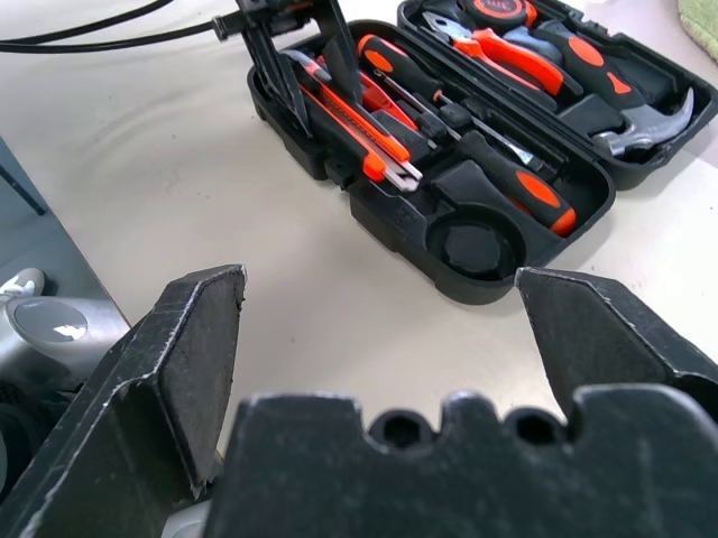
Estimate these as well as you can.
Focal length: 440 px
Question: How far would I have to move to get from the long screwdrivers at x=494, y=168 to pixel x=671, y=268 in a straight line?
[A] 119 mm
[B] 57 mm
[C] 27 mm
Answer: A

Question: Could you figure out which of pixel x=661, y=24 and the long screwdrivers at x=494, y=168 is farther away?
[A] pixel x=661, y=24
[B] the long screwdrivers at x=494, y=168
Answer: A

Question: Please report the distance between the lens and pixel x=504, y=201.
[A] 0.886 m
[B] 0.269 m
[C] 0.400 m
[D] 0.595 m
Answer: B

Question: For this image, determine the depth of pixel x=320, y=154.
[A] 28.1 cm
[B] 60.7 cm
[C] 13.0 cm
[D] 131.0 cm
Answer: A

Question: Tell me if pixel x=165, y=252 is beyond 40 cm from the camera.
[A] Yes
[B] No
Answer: B

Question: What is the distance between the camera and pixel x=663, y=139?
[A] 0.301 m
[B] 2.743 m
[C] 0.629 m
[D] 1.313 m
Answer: A

